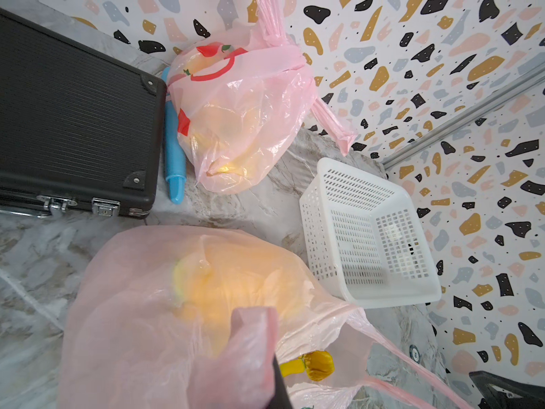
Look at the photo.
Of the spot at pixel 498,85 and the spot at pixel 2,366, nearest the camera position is the spot at pixel 2,366.
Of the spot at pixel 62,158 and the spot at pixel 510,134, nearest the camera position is the spot at pixel 62,158.
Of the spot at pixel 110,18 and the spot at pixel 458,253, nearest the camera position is the spot at pixel 110,18.
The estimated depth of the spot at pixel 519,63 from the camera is 60 cm.
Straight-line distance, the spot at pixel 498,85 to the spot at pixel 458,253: 43 cm.
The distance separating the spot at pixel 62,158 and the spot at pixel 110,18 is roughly 29 cm.
